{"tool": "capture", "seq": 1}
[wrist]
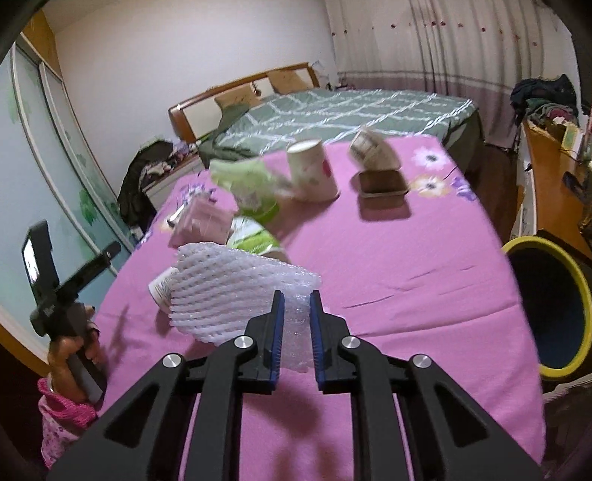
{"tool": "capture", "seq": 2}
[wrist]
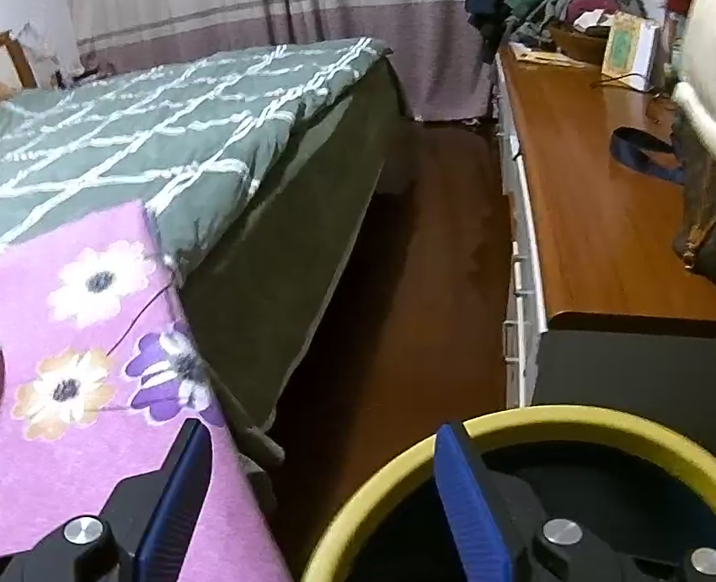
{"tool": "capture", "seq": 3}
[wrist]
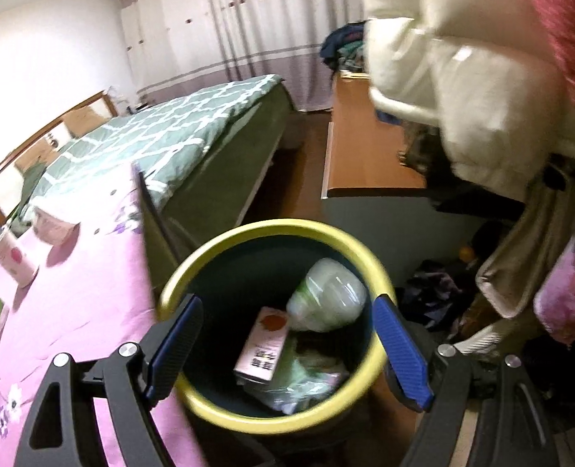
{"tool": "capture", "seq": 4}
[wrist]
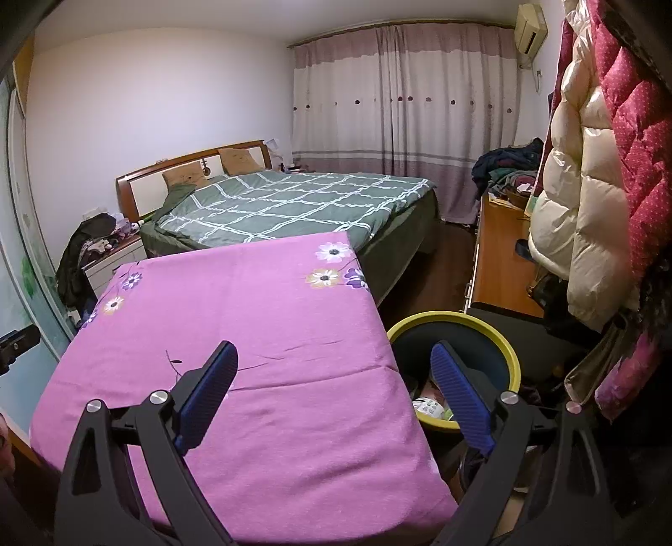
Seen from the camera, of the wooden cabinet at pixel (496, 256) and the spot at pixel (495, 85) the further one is the spot at pixel (495, 85).
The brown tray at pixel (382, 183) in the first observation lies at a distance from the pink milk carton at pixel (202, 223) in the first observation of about 25.1 cm.
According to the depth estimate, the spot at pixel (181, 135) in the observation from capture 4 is 202.2 cm from the camera.
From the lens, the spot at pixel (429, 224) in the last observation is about 197.7 cm away.
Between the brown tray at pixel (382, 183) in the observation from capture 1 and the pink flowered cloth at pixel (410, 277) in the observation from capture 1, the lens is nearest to the pink flowered cloth.
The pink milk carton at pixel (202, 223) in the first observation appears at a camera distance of 22.4 cm.
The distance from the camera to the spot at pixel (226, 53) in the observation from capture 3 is 230.7 cm.
